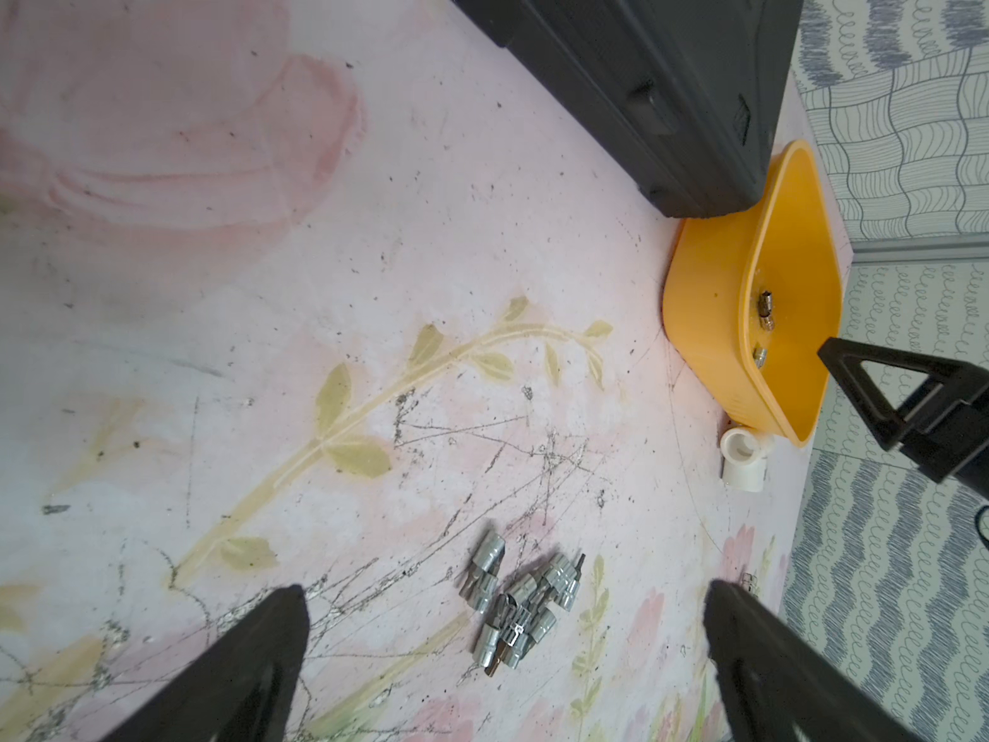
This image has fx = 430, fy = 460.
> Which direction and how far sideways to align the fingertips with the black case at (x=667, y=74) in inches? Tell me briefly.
From here, 3 inches to the right.
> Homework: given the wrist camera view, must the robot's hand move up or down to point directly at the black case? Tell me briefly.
Looks like up.
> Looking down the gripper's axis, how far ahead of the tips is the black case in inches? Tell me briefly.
Roughly 6 inches.
